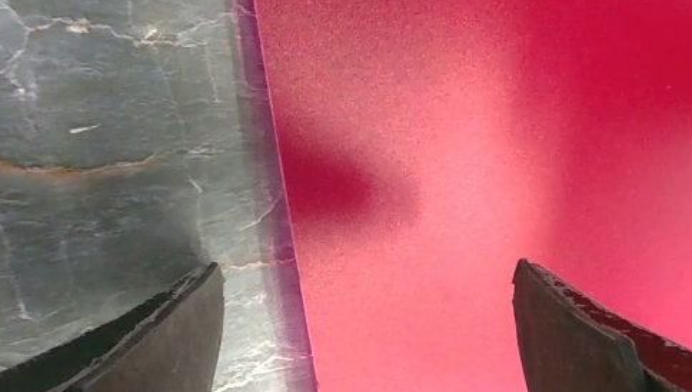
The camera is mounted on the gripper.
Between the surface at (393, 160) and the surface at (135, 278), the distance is 7cm.
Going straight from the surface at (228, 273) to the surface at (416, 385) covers 9cm.
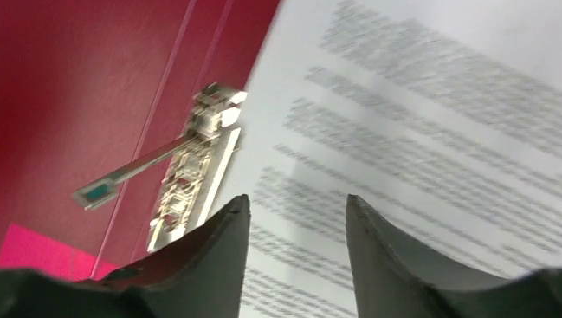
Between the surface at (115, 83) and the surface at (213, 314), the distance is 16cm.
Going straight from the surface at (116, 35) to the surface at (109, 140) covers 6cm.
